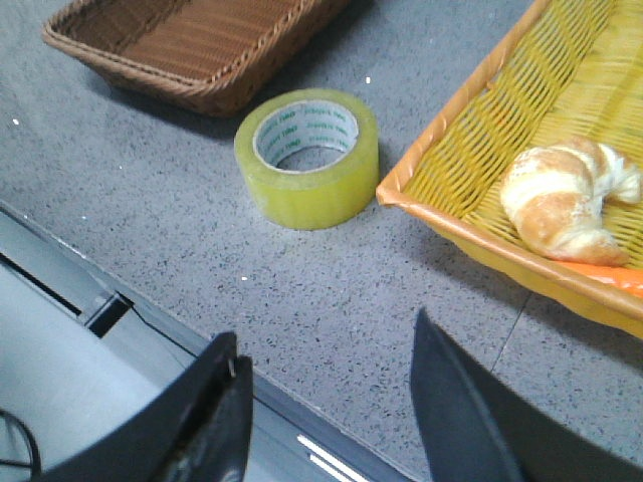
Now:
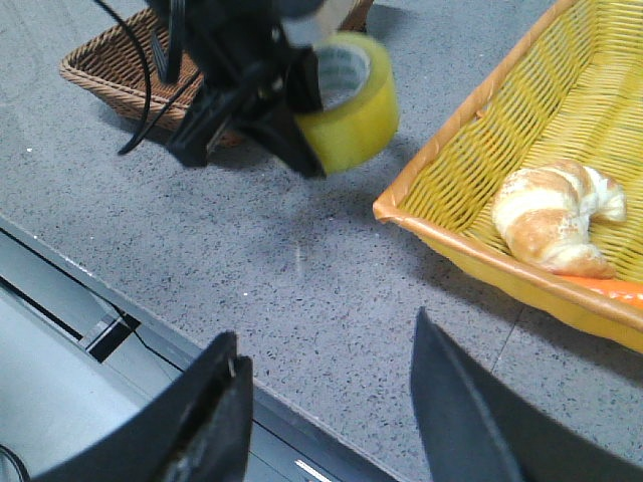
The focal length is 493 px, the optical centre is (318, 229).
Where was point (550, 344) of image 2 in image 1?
[557, 333]
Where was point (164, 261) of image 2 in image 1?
[159, 243]
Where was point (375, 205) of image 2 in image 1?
[378, 189]
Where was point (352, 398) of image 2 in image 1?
[354, 387]
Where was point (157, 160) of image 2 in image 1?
[149, 133]
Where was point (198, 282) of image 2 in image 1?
[195, 266]
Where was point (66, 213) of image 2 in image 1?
[57, 191]
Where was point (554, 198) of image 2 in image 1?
[567, 181]
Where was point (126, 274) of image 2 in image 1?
[120, 257]
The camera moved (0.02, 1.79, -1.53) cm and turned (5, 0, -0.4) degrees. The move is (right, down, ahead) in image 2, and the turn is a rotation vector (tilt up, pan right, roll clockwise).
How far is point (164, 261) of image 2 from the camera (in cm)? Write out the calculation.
In image 1: (159, 243)
Lens distortion: small
Without the rotation = (159, 243) rotated by (-5, 0, 0.4) degrees = (158, 285)
Shift in y = 285 - 261 = 24 px
Pixels from centre = 285 - 229 = 56 px
Depth = (focal length * move down - pixels from centre * move ahead) / shift = (493 * 1.79 - 56 * (-1.53)) / 24 = (882.47 - (-85.68)) / 24 = 968.15 / 24 = 40.3 cm
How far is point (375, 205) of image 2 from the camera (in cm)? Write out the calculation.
In image 1: (378, 189)
Lens distortion: small
Without the rotation = (378, 189) rotated by (-5, 0, 0.4) degrees = (378, 233)
Shift in y = 233 - 205 = 28 px
Pixels from centre = 233 - 229 = 4 px
Depth = (focal length * move down - pixels from centre * move ahead) / shift = (493 * 1.79 - 4 * (-1.53)) / 28 = (882.47 - (-6.12)) / 28 = 888.59 / 28 = 31.7 cm
